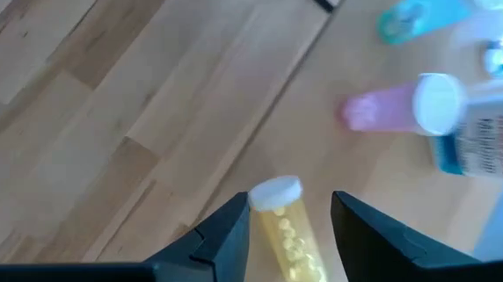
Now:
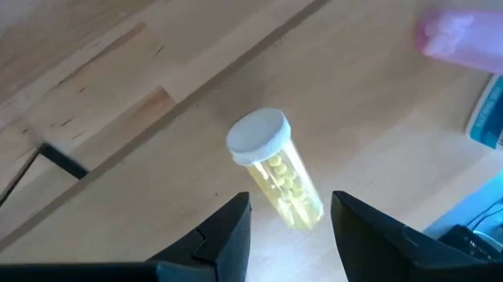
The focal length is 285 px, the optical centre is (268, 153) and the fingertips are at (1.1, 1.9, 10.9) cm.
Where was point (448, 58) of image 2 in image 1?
[372, 128]
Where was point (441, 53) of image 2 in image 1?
[365, 126]
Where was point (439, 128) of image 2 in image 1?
[409, 175]
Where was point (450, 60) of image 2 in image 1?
[375, 129]
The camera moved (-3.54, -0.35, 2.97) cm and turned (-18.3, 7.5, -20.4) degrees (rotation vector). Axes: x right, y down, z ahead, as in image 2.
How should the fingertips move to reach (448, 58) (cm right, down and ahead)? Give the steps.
Match in image 1: (372, 128)
Lens distortion: small
Corrected for the turn = (372, 128) rotated by (18.3, -7.5, 20.4) degrees = (355, 69)
Disparity in x = 355 − 448 = -93 px
Pixels from centre = 355 − 268 = 87 px
Depth = (focal length × move right − pixels from centre × move ahead) ÷ disparity = (285 × (-3.54) − 87 × 2.97) ÷ (-93) = (-1008.9 − 258.39) ÷ (-93) = -1267.29 ÷ (-93) = 13.6 cm
Right of the camera = (x − centre x) × depth ÷ focal length = (448 − 268) × 13.6 ÷ 285 = 8.6 cm
Down from the camera = (y − centre y) × depth ÷ focal length = (58 − 153) × 13.6 ÷ 285 = -4.5 cm
From the fingertips = (right, down, depth) − fingertips = (8.6, -4.5, 13.6) − (1.1, 1.9, 10.9) = (7.5, -6.4, 2.7) cm
Between the fingers? no
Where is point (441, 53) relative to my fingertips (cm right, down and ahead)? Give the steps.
Match in image 1: (365, 126)
Lens distortion: small
Corrected for the turn = (365, 126) rotated by (18.3, -7.5, 20.4) degrees = (350, 64)
Disparity in x = 350 − 441 = -91 px
Pixels from centre = 350 − 268 = 82 px
Depth = (focal length × move right − pixels from centre × move ahead) ÷ disparity = (285 × (-3.54) − 82 × 2.97) ÷ (-91) = (-1008.9 − 243.54) ÷ (-91) = -1252.44 ÷ (-91) = 13.8 cm
Right of the camera = (x − centre x) × depth ÷ focal length = (441 − 268) × 13.8 ÷ 285 = 8.4 cm
Down from the camera = (y − centre y) × depth ÷ focal length = (53 − 153) × 13.8 ÷ 285 = -4.8 cm
From the fingertips = (right, down, depth) − fingertips = (8.4, -4.8, 13.8) − (1.1, 1.9, 10.9) = (7.3, -6.7, 2.9) cm
Between the fingers? no
